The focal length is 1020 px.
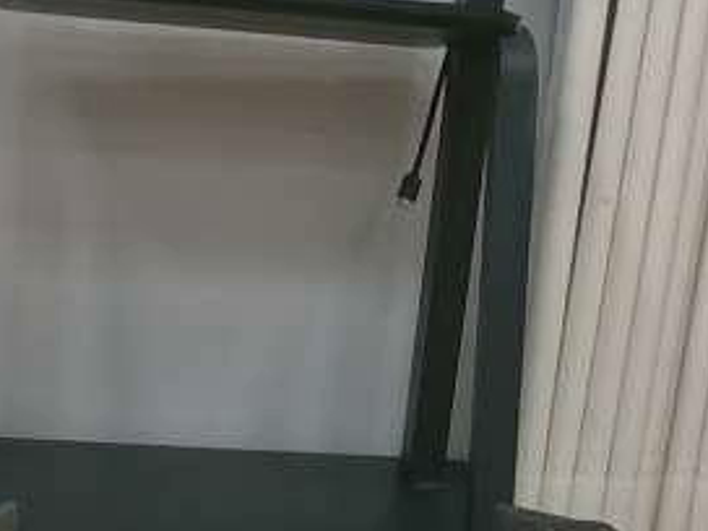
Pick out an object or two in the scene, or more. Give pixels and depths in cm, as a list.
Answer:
- black TV stand (222, 443): 122.2 cm

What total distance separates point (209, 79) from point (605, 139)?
42.7 cm

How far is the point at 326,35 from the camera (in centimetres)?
103.5

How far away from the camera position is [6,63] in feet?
3.618

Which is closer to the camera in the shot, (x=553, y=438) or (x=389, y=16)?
(x=389, y=16)

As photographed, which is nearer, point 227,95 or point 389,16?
point 389,16

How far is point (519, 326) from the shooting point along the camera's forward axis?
3.148 ft

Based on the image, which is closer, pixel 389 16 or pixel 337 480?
pixel 389 16

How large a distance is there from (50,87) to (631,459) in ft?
2.478

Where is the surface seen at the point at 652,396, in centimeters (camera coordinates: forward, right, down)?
(114.1, 31.4, 14.2)

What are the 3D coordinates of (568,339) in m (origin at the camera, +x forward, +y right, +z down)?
(1.117, 0.222, 0.079)

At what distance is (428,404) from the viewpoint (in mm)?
1141

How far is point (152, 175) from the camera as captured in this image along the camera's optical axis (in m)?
1.154

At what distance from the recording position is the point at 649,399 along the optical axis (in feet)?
3.739

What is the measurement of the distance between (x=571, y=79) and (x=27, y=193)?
1.971 ft

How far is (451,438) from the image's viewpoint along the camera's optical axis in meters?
1.227

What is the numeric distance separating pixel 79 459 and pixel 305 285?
331mm

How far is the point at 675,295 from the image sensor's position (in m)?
1.132
